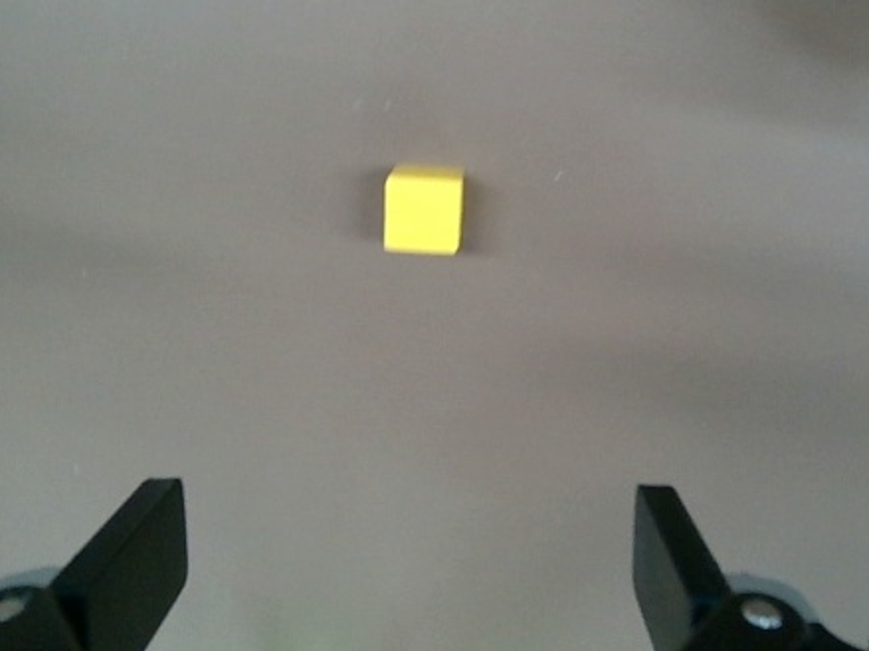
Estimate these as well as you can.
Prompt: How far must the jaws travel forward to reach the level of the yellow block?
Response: 13.5 inches

